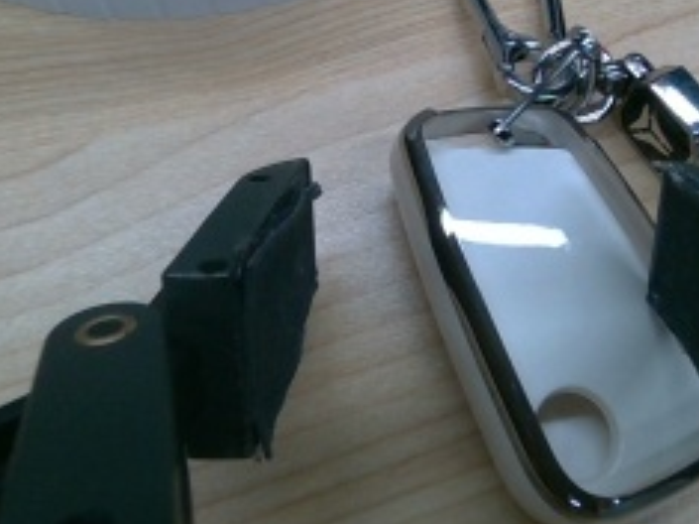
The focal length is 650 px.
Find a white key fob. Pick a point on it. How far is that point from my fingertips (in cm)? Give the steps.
Where the fingertips would meet: at (477, 216), depth: about 11.4 cm
White key fob: at (530, 227), depth: about 10.7 cm
Ahead = object depth - fingertip depth = 10.7 - 11.4 = -0.7 cm
Right of the fingertips: about 0.8 cm
Down from the fingertips: about 0.2 cm
Distance = sqrt(ahead^2 + right^2 + down^2) = sqrt((-0.7)^2 + 0.8^2 + 0.2^2) = 1.1 cm
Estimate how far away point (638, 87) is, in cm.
12.0
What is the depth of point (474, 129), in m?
0.114
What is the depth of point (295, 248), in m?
0.084
